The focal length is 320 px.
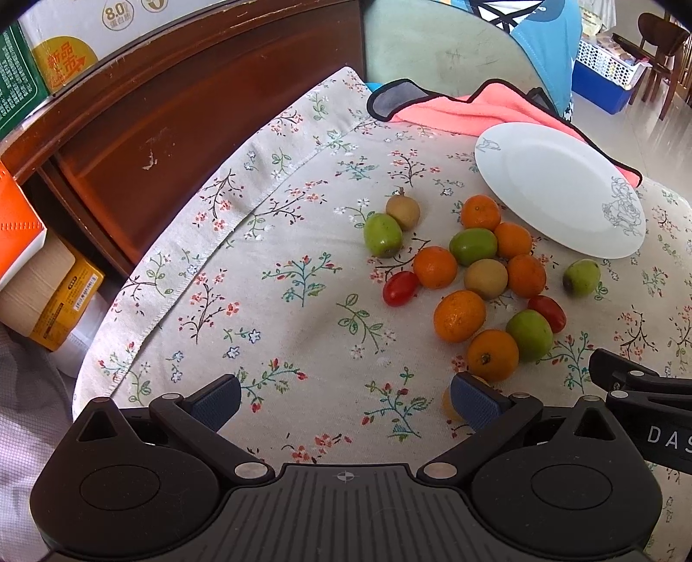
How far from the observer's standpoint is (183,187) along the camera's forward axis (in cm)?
25.7

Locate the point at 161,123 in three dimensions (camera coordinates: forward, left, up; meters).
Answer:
(0.204, 0.152, 0.144)

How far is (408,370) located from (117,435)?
0.535ft

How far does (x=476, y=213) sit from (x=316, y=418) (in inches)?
7.25

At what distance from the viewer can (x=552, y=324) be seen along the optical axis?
0.184 metres

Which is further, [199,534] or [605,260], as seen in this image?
[605,260]

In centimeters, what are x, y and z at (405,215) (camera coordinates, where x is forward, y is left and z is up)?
(23.6, -4.4, 6.3)

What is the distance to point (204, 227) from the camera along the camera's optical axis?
0.249 metres

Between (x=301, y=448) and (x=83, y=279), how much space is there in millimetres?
356

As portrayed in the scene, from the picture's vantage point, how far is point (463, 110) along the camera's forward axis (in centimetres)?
31.1

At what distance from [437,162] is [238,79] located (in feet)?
0.703

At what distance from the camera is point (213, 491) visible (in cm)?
5.1

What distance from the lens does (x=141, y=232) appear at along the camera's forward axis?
0.784ft

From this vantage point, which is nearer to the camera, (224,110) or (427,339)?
(427,339)

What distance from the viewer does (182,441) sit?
0.071 m

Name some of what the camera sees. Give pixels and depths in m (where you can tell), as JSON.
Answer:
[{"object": "flowered tablecloth", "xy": [277, 277], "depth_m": 0.237}, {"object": "yellowish fruit", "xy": [448, 406]}]

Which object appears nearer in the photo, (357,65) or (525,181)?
(525,181)

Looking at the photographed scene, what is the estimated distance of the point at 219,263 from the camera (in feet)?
0.825
